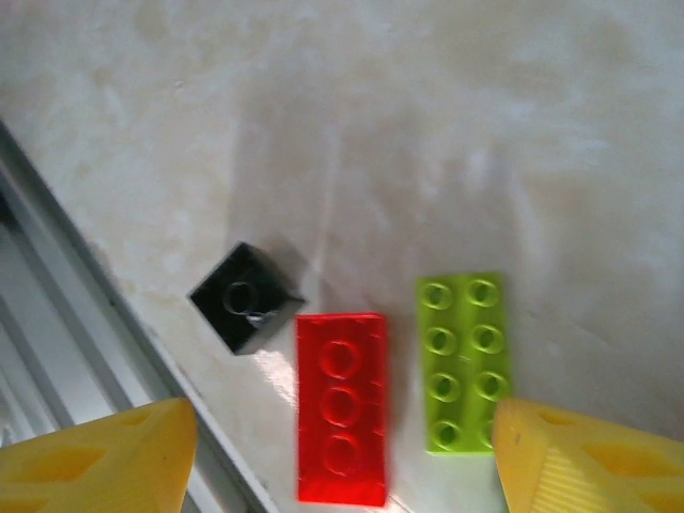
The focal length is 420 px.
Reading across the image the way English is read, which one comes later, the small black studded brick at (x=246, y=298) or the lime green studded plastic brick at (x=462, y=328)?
The lime green studded plastic brick
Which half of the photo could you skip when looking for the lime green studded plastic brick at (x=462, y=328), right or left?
Left
